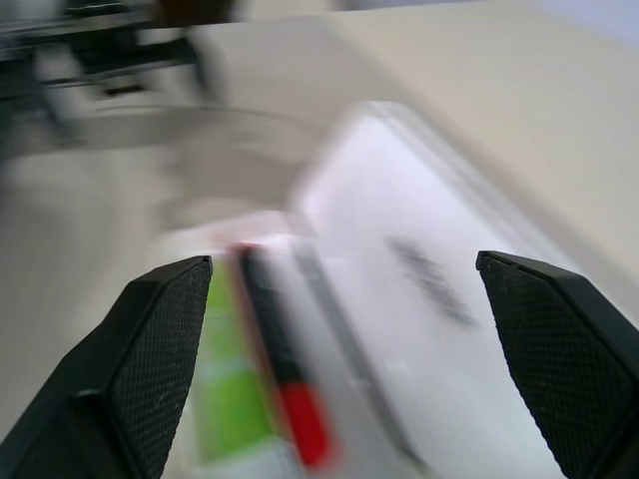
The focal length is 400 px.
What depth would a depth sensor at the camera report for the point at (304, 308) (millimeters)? Roughly 217 mm.
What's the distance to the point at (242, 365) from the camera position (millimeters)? 194 mm from the camera.
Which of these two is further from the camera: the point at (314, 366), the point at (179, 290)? The point at (314, 366) is further away.
